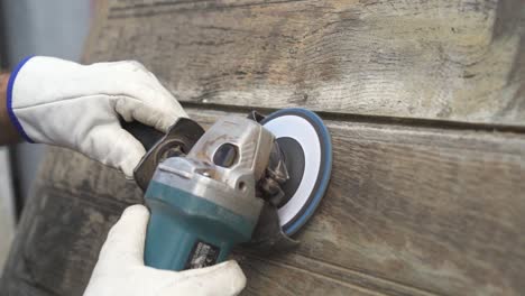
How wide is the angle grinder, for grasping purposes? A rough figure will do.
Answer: about 12 centimetres
